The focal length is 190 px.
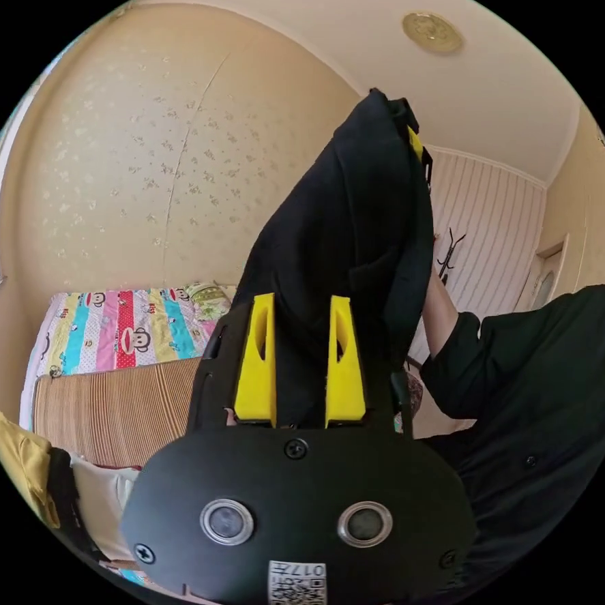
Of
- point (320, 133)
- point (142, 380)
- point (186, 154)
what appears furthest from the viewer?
point (320, 133)

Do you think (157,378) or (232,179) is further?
(232,179)

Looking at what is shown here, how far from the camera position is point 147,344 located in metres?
0.95

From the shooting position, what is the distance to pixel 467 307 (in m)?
2.06

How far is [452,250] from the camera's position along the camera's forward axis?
2.14 metres

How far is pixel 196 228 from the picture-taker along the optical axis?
57.26 inches

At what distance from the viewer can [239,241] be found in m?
1.77

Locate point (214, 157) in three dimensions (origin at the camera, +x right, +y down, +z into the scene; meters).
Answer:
(-0.744, -1.207, 1.229)

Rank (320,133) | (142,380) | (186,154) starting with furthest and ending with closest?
(320,133) → (186,154) → (142,380)

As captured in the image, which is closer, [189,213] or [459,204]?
[189,213]

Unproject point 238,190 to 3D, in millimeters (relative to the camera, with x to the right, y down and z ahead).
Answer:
(-588, -1012, 1516)

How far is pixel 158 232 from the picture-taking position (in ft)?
4.13

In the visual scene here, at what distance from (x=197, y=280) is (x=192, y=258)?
0.23 meters

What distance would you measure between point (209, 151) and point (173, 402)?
1779 mm

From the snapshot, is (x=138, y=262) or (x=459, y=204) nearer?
(x=138, y=262)

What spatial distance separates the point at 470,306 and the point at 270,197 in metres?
2.89

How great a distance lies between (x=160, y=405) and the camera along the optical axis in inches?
26.70

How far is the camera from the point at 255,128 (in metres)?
1.26

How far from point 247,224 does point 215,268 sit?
0.53 m

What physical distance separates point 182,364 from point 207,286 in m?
0.85

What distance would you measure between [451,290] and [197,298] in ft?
10.03

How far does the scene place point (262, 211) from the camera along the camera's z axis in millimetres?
1766

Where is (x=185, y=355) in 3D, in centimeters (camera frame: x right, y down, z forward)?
(-70.4, 31.6, 100.6)
